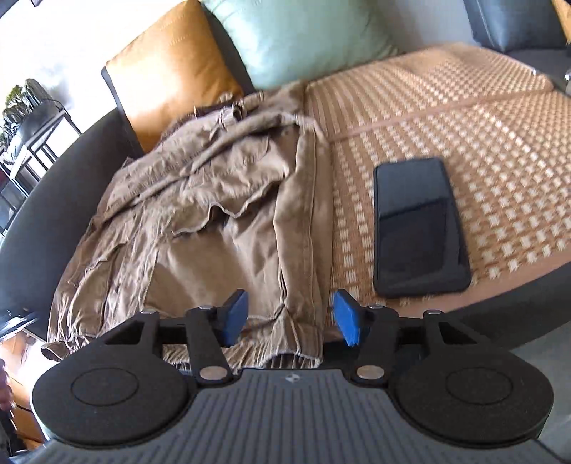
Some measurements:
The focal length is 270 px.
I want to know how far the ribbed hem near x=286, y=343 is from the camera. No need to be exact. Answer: 18 centimetres
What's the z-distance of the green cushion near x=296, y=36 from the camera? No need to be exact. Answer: 50 centimetres
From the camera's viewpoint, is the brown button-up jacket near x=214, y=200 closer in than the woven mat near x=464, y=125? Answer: no
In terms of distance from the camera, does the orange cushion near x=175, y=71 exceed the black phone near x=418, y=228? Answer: yes
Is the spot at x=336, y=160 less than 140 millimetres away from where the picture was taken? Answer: no
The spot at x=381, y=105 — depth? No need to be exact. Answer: 35 centimetres
